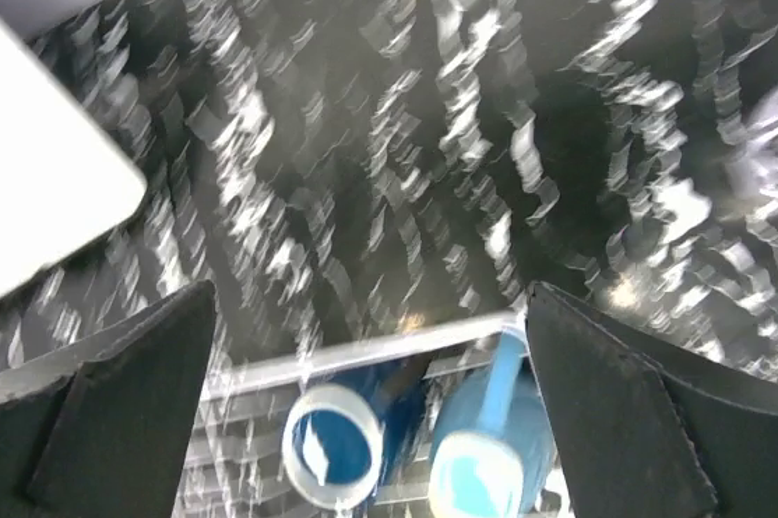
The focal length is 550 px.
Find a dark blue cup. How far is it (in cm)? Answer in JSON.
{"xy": [349, 430], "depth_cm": 35.5}
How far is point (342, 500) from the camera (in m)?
0.351
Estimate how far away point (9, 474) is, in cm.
6.5
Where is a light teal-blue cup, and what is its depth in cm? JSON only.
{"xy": [493, 451], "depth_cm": 30.3}
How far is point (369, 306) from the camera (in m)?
0.460
